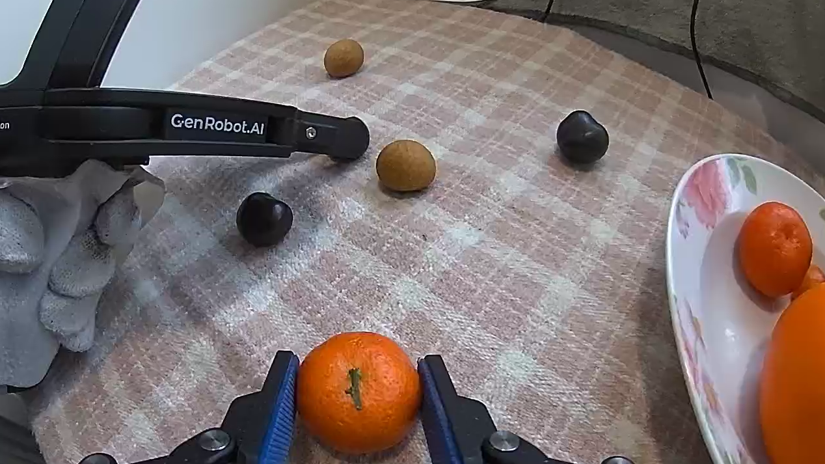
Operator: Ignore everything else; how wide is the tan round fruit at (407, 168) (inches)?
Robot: 1 in
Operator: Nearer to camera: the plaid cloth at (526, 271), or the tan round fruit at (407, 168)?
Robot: The plaid cloth
